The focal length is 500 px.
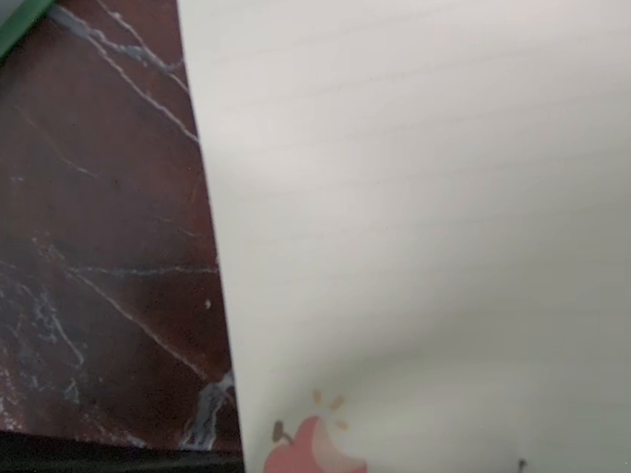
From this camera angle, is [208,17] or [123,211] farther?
[123,211]

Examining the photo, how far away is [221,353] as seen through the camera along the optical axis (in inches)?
5.40

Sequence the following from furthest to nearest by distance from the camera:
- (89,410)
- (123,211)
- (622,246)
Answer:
(89,410), (123,211), (622,246)

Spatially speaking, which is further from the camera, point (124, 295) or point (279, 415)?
point (124, 295)

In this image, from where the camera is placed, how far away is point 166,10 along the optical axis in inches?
4.71

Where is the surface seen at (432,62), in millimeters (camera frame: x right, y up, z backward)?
(21, 28, -85)

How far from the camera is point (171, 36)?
12.1cm

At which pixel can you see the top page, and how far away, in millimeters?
(475, 172), 87 millimeters

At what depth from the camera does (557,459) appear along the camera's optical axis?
0.300ft

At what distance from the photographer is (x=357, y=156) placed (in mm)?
96

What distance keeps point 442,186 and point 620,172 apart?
0.098 feet

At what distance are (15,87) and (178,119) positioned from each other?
0.06 m

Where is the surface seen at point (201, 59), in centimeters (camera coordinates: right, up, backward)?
(-2.4, 3.7, -11.4)

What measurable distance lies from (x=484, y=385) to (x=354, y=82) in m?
0.06

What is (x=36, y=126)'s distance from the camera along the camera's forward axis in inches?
5.86

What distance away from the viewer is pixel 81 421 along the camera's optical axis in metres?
0.17

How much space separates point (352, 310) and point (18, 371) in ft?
0.43

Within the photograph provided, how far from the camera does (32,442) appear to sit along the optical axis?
114mm
